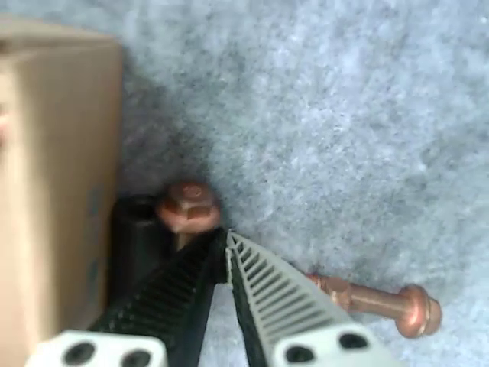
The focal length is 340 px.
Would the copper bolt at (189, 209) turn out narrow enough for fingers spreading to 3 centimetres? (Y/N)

Y

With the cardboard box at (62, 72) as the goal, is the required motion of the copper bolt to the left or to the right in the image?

left

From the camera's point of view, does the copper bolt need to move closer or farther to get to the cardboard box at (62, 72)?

closer

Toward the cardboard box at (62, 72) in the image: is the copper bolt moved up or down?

up

